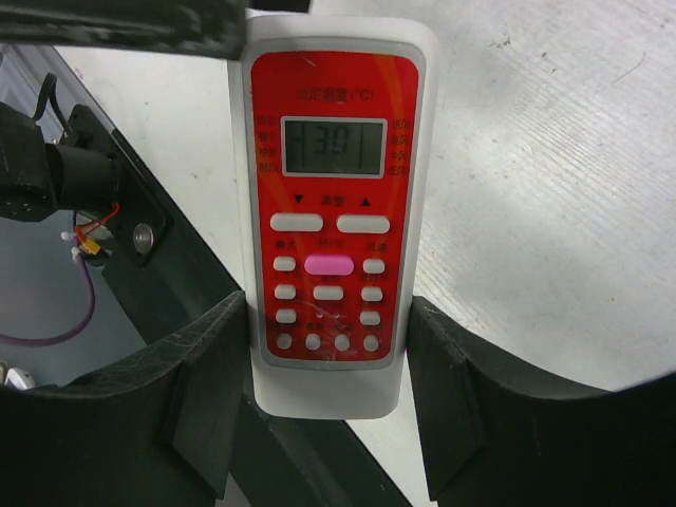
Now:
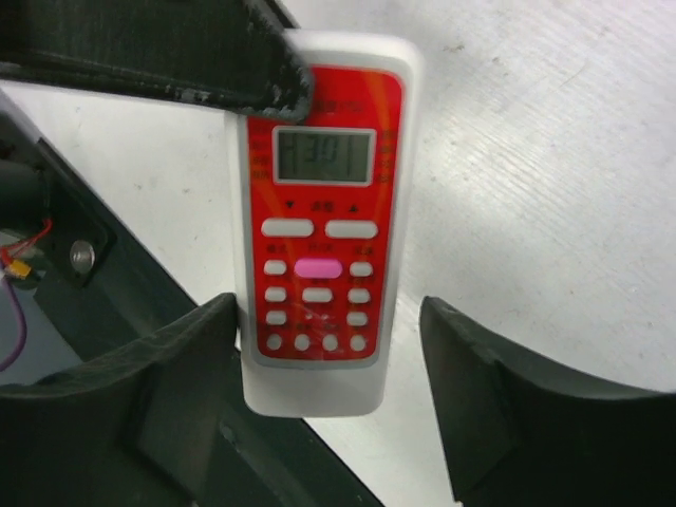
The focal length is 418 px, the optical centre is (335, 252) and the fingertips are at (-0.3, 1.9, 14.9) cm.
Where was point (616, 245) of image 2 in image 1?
[665, 252]
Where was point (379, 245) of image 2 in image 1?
[393, 241]
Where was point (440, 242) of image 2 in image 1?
[476, 240]
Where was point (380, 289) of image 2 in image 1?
[395, 288]
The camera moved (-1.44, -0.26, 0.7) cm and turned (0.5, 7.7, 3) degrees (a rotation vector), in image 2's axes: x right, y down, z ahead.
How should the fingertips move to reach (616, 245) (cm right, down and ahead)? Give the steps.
In image 1: (665, 252)
Lens distortion: small
Corrected for the turn = (665, 252) rotated by (-0.5, -7.7, -3) degrees = (582, 241)
Shift in x = 582 - 616 = -34 px
Pixels from centre = 582 - 335 = 247 px
Depth = (focal length · move right - pixels from centre · move ahead) / shift = (418 · (-1.44) - 247 · 0.7) / (-34) = (-601.92 - 172.9) / (-34) = -774.82 / (-34) = 22.8 cm
Right of the camera ≈ 15.5 cm
Down from the camera ≈ -0.4 cm
Offset = (right, down, depth) - fingertips = (15.5, -0.4, 22.8) - (-0.3, 1.9, 14.9) = (15.8, -2.3, 7.9) cm
Between the fingers? no
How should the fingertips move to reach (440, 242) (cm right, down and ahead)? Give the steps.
In image 1: (476, 240)
Lens distortion: small
Corrected for the turn = (476, 240) rotated by (-0.5, -7.7, -3) degrees = (415, 238)
Shift in x = 415 - 440 = -25 px
Pixels from centre = 415 - 335 = 80 px
Depth = (focal length · move right - pixels from centre · move ahead) / shift = (418 · (-1.44) - 80 · 0.7) / (-25) = (-601.92 - 56) / (-25) = -657.92 / (-25) = 26.3 cm
Right of the camera = (x - centre x) · depth / focal length = (440 - 335) · 26.3 / 418 = 6.6 cm
Down from the camera = (y - centre y) · depth / focal length = (242 - 252) · 26.3 / 418 = -0.6 cm
Offset = (right, down, depth) - fingertips = (6.6, -0.6, 26.3) - (-0.3, 1.9, 14.9) = (6.9, -2.5, 11.4) cm
Between the fingers? no
